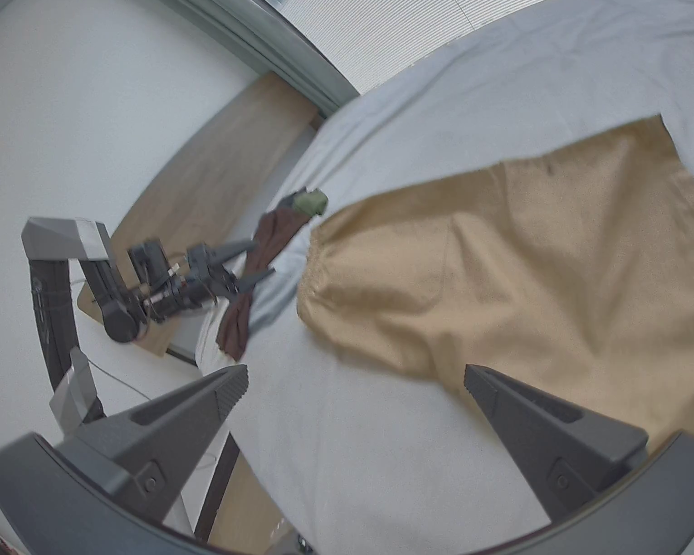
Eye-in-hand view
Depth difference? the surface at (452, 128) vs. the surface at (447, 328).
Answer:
Approximately 161 millimetres.
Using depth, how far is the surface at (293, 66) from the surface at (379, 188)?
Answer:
Somewhere around 1150 millimetres.
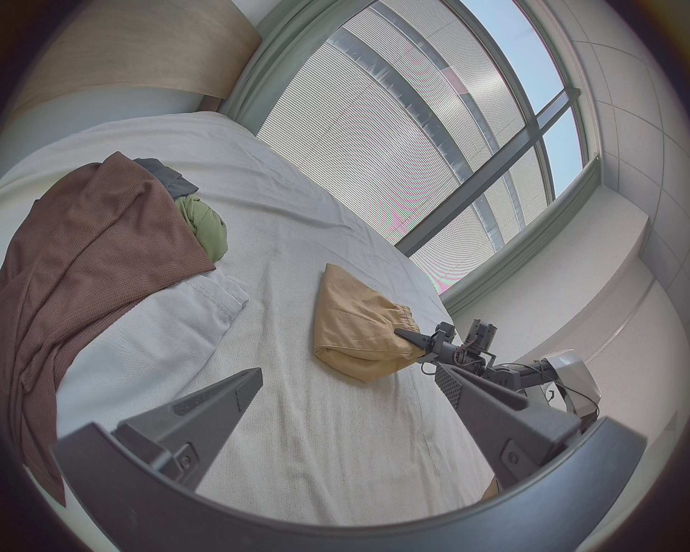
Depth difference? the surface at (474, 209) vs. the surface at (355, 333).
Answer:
Approximately 940 millimetres.
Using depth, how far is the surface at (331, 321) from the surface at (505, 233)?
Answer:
Somewhere around 1967 millimetres.
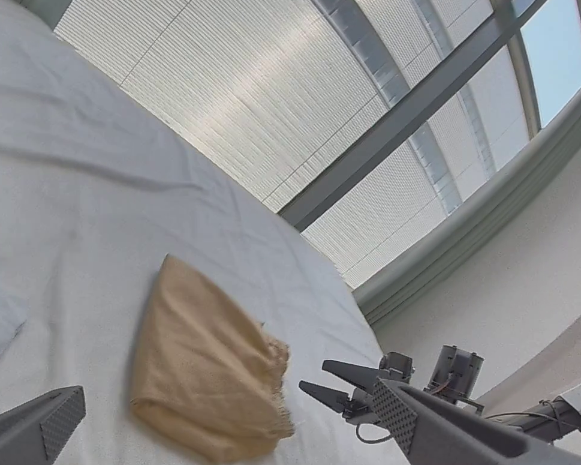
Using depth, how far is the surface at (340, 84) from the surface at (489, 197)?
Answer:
Somewhere around 1178 millimetres.
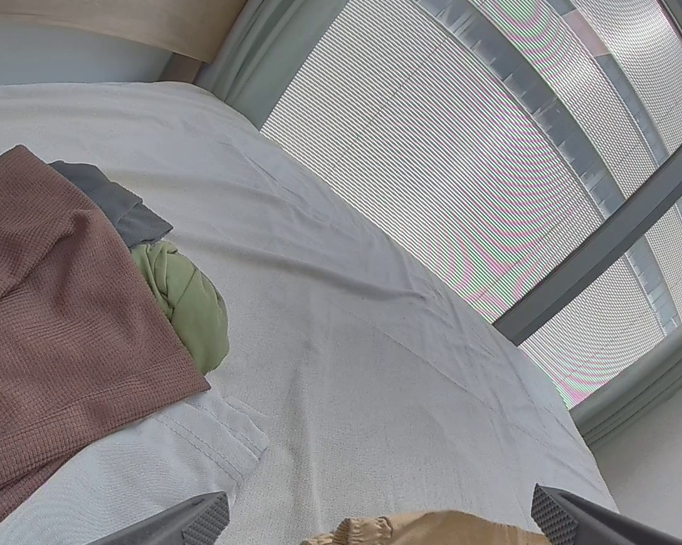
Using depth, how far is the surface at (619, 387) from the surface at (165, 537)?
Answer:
Somewhere around 2035 millimetres.
